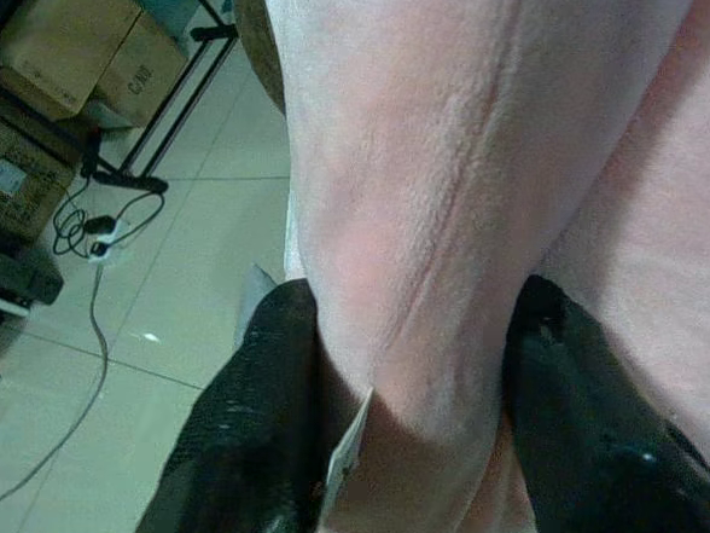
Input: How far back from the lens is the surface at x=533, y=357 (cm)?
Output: 7.0
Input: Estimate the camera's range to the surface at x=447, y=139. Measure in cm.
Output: 6.0
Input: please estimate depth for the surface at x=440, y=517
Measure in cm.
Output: 8.7
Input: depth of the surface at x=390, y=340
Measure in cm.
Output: 6.8
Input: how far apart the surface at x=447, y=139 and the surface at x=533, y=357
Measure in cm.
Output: 3.3
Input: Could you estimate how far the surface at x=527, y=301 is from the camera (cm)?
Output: 8.1
